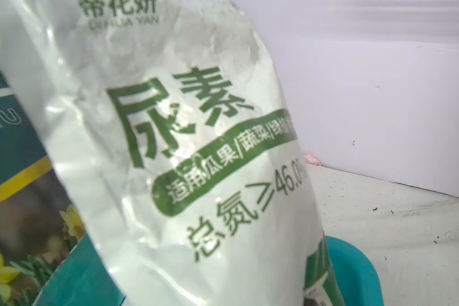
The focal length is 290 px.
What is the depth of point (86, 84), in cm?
6.2
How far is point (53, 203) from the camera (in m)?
0.16
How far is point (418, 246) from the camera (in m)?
0.34
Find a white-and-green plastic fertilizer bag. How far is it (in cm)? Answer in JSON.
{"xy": [134, 61], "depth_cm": 6.9}
